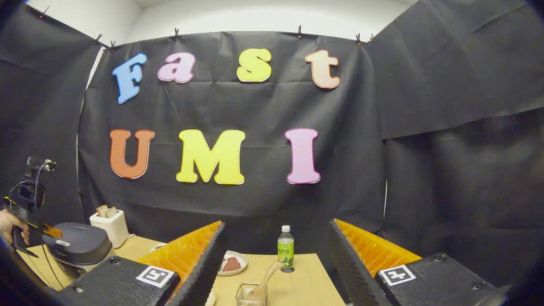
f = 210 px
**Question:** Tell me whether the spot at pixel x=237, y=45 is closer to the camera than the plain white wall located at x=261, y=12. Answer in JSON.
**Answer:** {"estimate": true}

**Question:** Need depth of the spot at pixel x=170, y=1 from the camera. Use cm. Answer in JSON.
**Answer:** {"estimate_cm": 140.0}

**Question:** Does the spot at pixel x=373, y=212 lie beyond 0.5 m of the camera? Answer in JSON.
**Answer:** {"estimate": true}

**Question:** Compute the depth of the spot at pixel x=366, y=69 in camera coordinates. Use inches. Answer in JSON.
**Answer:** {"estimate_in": 41.2}

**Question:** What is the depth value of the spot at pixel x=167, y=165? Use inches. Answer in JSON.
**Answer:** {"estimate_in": 37.8}

